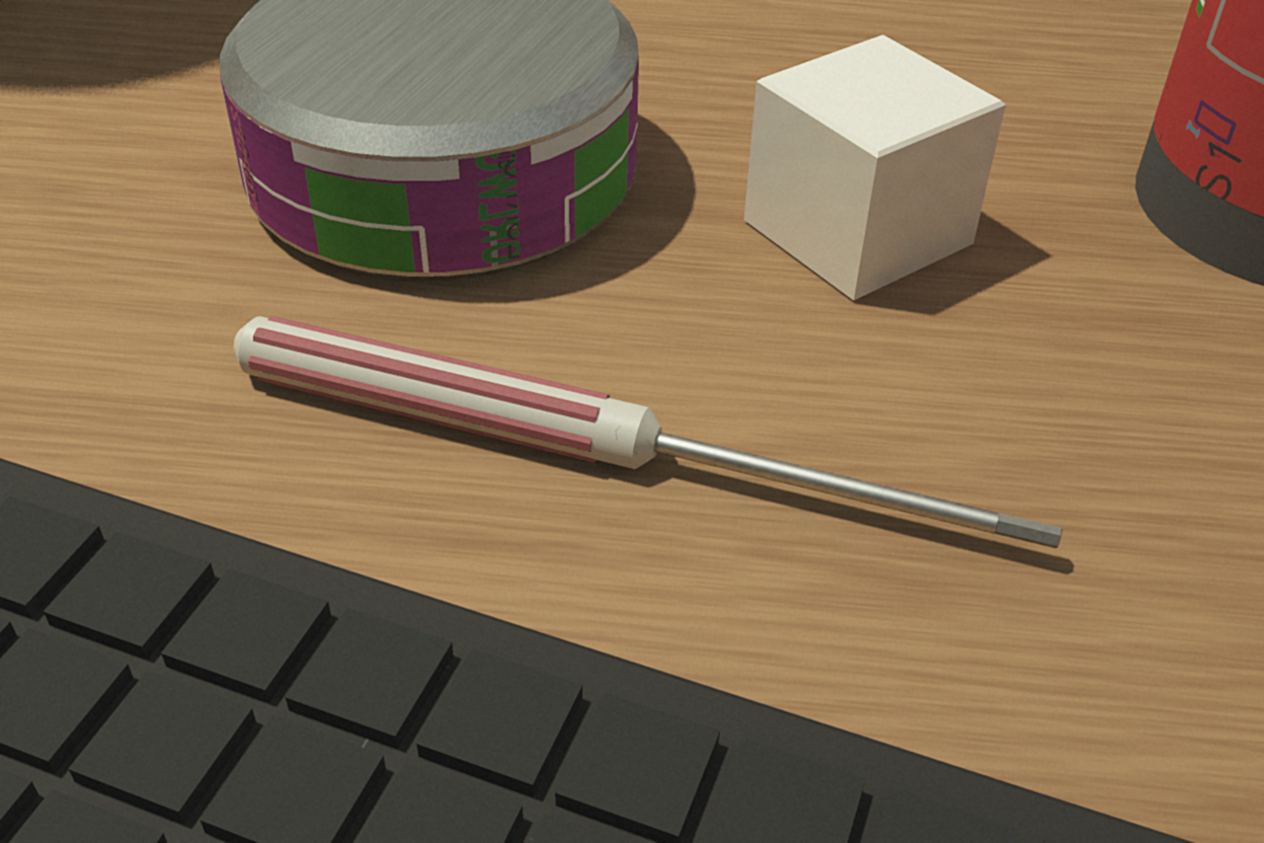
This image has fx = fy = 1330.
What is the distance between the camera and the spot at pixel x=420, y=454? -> Approximately 0.230 m
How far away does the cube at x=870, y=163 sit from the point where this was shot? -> Approximately 0.243 m
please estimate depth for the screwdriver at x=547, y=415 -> Approximately 0.224 m
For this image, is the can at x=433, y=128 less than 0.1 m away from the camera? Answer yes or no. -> No
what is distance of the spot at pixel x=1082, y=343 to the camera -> Approximately 0.256 m
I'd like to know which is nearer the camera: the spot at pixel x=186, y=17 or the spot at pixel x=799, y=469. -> The spot at pixel x=799, y=469
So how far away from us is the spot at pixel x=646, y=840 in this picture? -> Approximately 0.161 m
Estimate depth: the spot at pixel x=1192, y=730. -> Approximately 0.191 m
